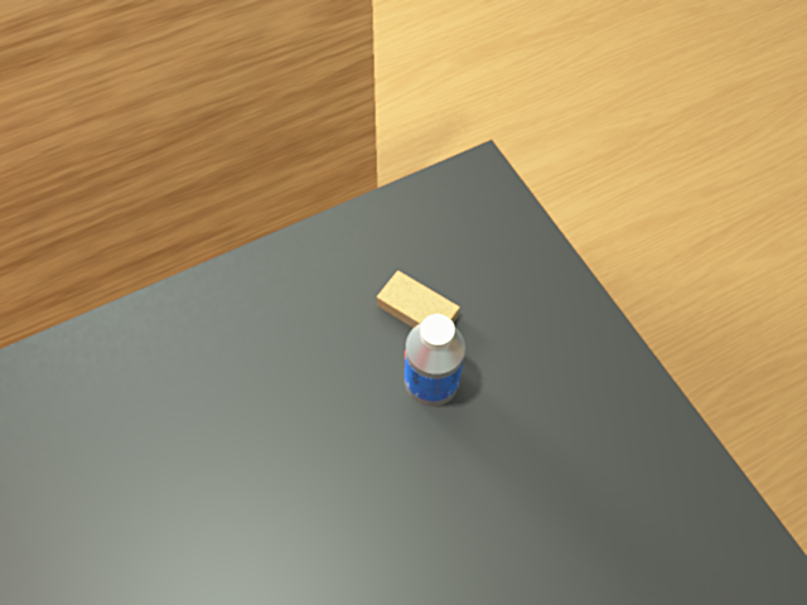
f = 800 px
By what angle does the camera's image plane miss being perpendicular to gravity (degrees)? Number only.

29

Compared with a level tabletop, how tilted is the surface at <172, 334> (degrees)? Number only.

0

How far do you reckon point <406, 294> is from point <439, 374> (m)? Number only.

0.137

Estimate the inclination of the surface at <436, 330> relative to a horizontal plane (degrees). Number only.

0

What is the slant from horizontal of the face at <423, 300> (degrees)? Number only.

0

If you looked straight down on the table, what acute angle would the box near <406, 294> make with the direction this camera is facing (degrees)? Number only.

57

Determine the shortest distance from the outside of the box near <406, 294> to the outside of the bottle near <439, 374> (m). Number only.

0.016

